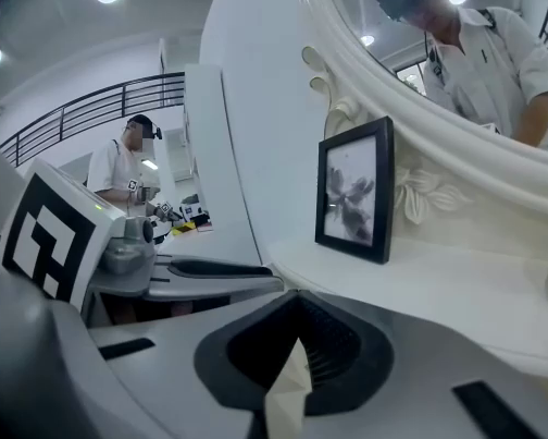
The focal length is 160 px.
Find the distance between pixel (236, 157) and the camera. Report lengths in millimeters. 1045 millimetres from the camera.
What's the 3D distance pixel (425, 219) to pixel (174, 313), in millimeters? The distance is about 248 millimetres.
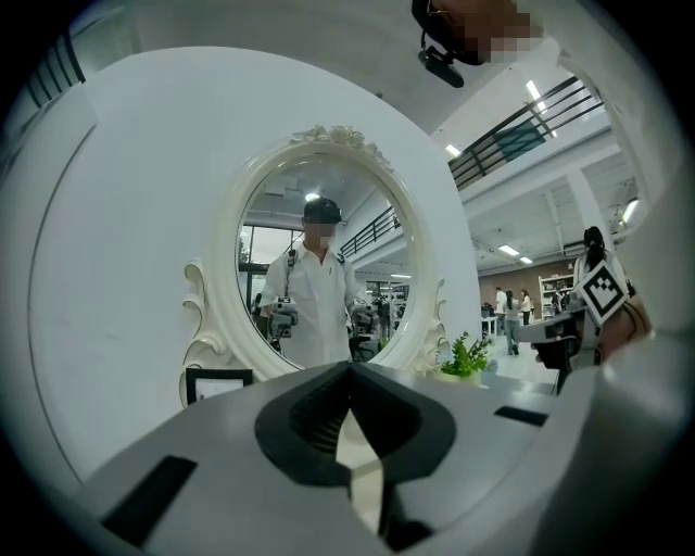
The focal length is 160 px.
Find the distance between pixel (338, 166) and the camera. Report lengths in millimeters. 424 millimetres from the camera.
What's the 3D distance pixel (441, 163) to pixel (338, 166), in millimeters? The distance is about 717 millimetres.
